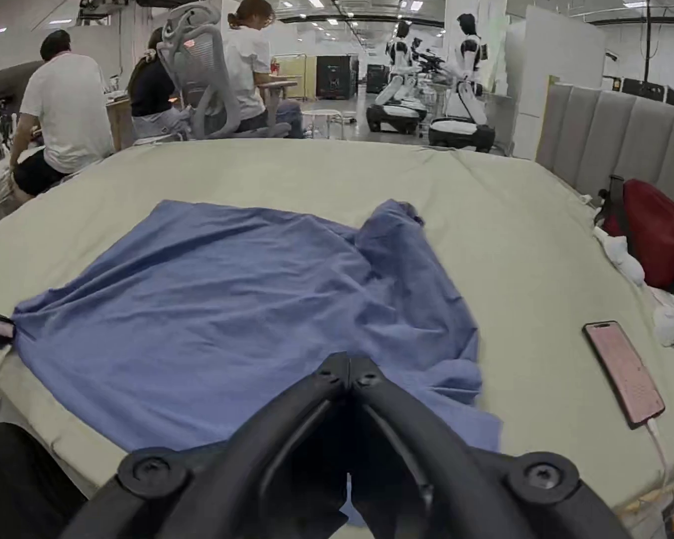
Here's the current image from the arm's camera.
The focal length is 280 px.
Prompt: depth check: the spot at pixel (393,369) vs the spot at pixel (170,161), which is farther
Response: the spot at pixel (170,161)

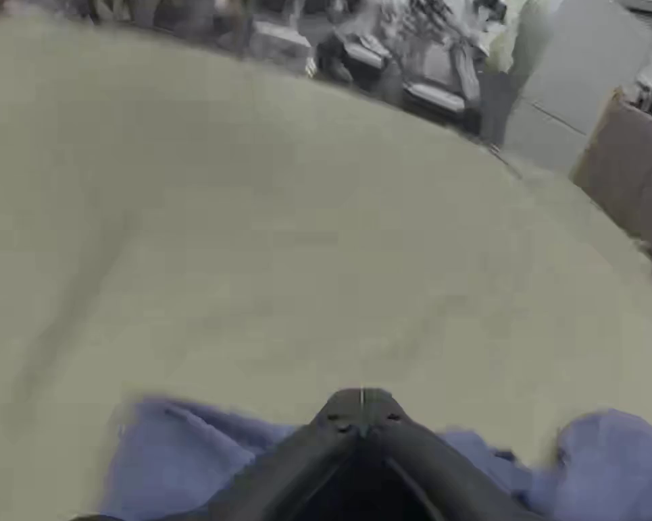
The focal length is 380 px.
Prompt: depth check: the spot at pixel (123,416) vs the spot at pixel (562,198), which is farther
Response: the spot at pixel (562,198)

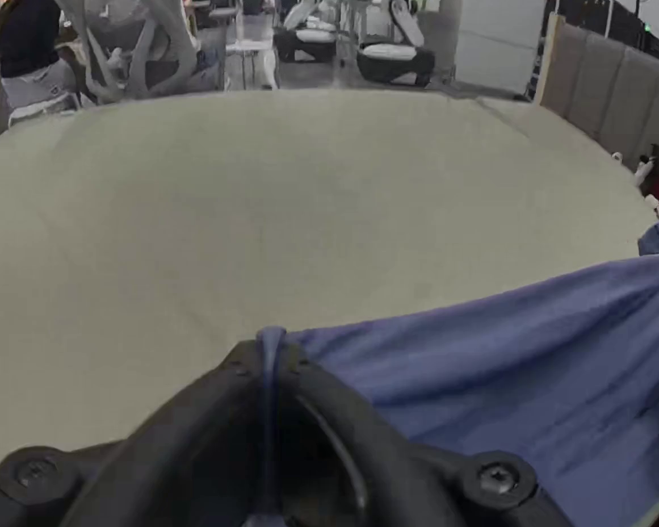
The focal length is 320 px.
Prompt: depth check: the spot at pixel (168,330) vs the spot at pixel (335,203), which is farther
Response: the spot at pixel (335,203)

